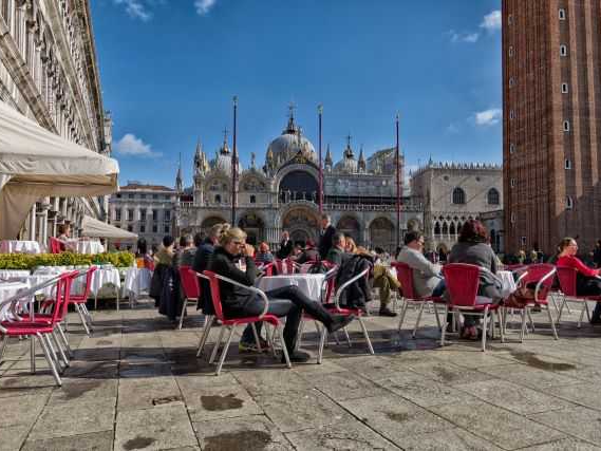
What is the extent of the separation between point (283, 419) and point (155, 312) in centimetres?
673

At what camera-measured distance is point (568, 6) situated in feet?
94.0

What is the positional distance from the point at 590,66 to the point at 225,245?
32.1 meters

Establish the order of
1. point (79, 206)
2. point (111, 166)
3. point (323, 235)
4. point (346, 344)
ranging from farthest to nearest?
point (79, 206)
point (323, 235)
point (111, 166)
point (346, 344)

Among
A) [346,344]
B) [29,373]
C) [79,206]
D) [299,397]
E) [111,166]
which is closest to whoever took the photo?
[299,397]

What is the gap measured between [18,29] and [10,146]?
825 cm

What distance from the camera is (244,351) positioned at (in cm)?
524

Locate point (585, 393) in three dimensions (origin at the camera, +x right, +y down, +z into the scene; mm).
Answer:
(2137, 1258, 3542)

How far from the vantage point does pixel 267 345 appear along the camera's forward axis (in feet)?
18.0

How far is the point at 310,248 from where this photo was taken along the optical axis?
1003 cm

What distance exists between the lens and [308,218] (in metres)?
54.6

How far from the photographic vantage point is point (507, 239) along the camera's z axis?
107 feet

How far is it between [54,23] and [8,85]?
7.78m

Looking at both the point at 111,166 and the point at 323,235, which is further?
the point at 323,235

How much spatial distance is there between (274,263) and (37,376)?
4.30 m

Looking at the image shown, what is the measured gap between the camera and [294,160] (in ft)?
185

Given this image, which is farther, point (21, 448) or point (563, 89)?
point (563, 89)

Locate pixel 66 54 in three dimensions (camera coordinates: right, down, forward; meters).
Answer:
(-9.67, -7.06, 19.76)

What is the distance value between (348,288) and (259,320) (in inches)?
44.9

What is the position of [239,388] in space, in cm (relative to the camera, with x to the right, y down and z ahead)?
(-48, 128, 374)

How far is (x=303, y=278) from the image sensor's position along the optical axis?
521 centimetres

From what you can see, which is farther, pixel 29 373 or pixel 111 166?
pixel 111 166

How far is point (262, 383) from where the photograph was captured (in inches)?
152
